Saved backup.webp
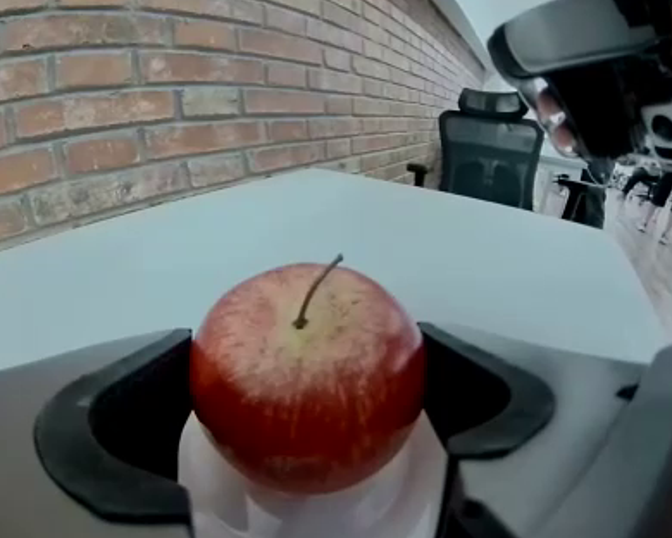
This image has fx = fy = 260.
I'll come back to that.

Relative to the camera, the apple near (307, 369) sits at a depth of 79 mm.
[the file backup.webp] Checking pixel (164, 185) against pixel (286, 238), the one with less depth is pixel (286, 238).
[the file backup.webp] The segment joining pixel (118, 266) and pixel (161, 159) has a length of 198 mm.
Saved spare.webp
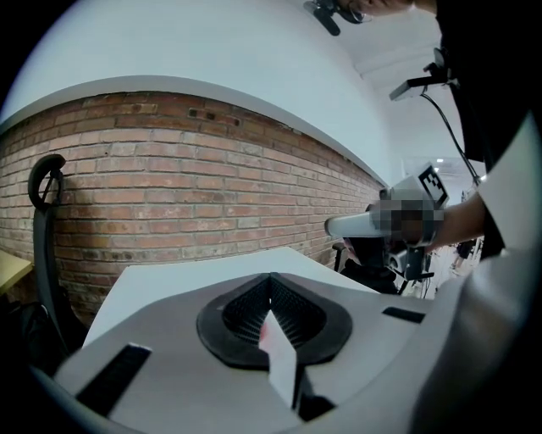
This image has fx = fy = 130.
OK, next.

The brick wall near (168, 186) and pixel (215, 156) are 207 mm apart.
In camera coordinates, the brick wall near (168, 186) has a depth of 374 mm.
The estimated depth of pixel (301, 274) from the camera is 453 mm.
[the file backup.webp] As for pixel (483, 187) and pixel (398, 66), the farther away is pixel (483, 187).
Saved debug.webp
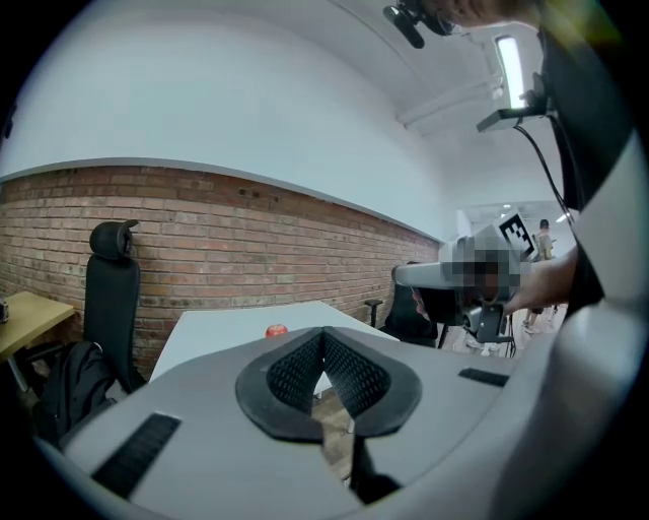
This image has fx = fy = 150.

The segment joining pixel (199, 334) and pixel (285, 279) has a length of 498 mm.
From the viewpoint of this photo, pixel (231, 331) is 493 mm away.
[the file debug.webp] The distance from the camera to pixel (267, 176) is 619 mm.
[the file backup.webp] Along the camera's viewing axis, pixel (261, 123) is 415 mm out.
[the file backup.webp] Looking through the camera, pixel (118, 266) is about 201 mm away.
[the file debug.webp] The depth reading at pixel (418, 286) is 165 mm.
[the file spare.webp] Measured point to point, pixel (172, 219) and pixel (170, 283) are 219 mm apart.
